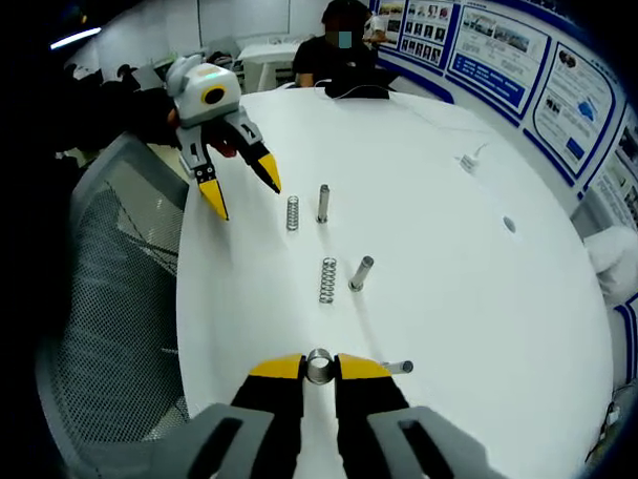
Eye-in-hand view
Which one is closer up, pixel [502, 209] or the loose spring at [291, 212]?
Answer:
the loose spring at [291, 212]
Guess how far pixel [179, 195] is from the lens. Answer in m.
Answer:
0.323 m
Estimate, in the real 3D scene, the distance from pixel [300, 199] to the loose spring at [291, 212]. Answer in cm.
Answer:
3.6 cm
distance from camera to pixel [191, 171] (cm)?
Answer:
20.6 cm
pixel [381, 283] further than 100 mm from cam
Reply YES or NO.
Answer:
YES
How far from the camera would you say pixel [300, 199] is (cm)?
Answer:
32.3 cm
